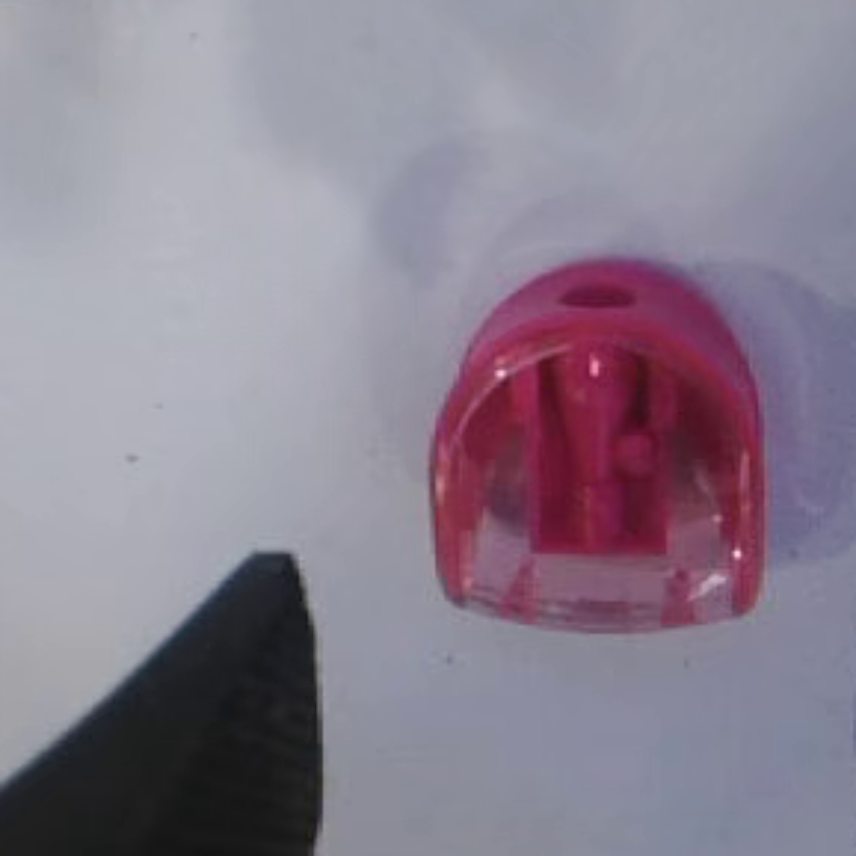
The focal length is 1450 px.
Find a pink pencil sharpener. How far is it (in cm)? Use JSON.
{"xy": [596, 445], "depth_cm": 15.5}
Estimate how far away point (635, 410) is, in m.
0.15
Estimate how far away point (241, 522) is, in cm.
18.2
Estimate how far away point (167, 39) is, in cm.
16.1
